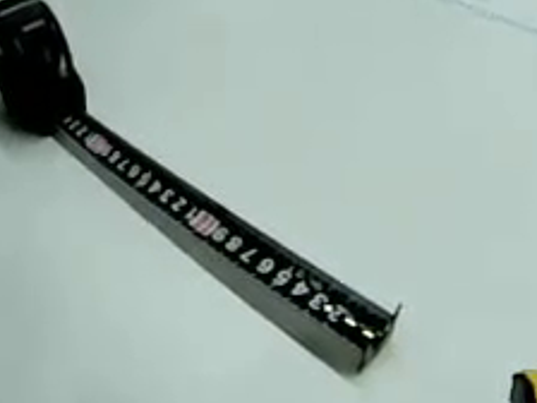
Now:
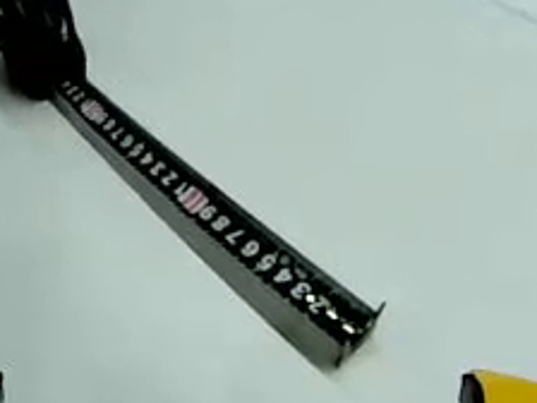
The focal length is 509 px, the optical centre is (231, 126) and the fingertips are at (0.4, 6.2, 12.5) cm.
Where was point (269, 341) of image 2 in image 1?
[288, 351]
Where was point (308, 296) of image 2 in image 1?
[325, 306]
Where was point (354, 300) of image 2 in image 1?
[371, 306]
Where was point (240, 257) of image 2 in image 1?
[256, 274]
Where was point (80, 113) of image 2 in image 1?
[84, 147]
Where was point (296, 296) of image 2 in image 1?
[314, 307]
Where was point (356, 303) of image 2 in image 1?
[373, 308]
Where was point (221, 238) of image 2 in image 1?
[235, 258]
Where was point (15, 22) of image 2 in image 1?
[14, 60]
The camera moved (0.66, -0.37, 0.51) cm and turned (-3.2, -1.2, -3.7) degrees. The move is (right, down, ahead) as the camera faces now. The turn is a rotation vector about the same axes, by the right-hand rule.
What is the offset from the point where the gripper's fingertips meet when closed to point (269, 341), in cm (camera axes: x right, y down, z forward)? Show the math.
Same point in image 1: (288, 351)
Lens distortion: too large to triangulate
Depth: about 19.0 cm
Right of the camera: about 1.5 cm
Down from the camera: about 8.6 cm
Offset = (right, down, depth) - fingertips = (1.5, 8.6, 19.0) - (0.4, 6.2, 12.5) = (1.1, 2.4, 6.5) cm
If I closed now, would that point be between the fingertips? no
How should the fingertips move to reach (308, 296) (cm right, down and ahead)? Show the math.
Same point in image 1: (325, 306)
Lens distortion: too large to triangulate
Depth: about 19.3 cm
Right of the camera: about 3.1 cm
Down from the camera: about 6.7 cm
Offset = (right, down, depth) - fingertips = (3.1, 6.7, 19.3) - (0.4, 6.2, 12.5) = (2.7, 0.5, 6.8) cm
If I closed now, would that point be between the fingertips? no
